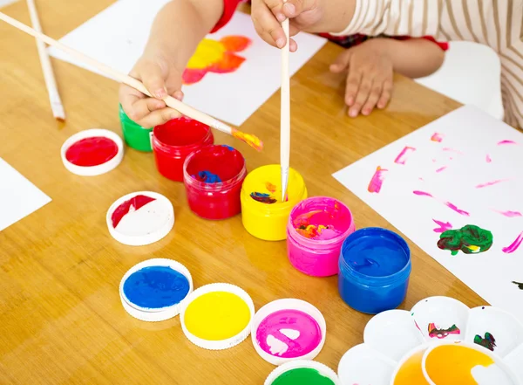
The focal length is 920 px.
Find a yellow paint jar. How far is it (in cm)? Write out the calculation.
Location: (274, 211)
Edges: (258, 237), (279, 165)
Apparent size = sqrt((279 - 258)^2 + (237 - 165)^2) = 75 px
Real size: about 5.7 cm
Depth = focal length * real size / apparent size = 920 * 5.7 / 75 = 69.9 cm
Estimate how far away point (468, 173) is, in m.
0.750
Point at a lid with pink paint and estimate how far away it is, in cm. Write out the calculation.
Location: (288, 331)
Edges: (251, 335), (326, 326)
Apparent size = sqrt((326 - 251)^2 + (335 - 326)^2) = 76 px
Real size: about 5.3 cm
Depth = focal length * real size / apparent size = 920 * 5.3 / 76 = 64.2 cm
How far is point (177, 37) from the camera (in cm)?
81.1
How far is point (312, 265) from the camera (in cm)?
66.6
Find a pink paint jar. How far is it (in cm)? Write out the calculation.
Location: (317, 235)
Edges: (308, 274), (327, 197)
Apparent size = sqrt((327 - 308)^2 + (274 - 197)^2) = 79 px
Real size: about 5.8 cm
Depth = focal length * real size / apparent size = 920 * 5.8 / 79 = 67.5 cm
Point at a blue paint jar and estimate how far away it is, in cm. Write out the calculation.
Location: (374, 270)
Edges: (370, 313), (378, 228)
Apparent size = sqrt((378 - 370)^2 + (313 - 228)^2) = 85 px
Real size: about 6.0 cm
Depth = focal length * real size / apparent size = 920 * 6.0 / 85 = 64.9 cm
